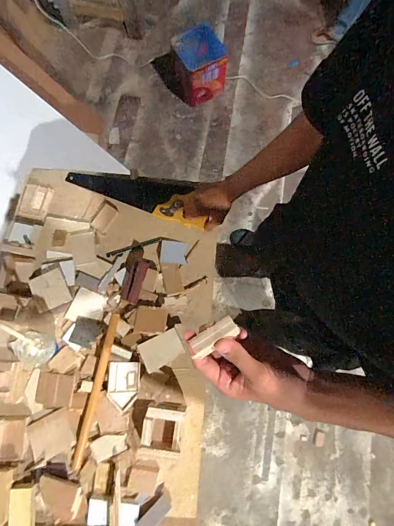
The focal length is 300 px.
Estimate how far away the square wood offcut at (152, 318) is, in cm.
71.2
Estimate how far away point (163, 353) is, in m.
0.68
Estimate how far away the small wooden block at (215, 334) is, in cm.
32.9
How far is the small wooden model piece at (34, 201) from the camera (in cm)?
82.5
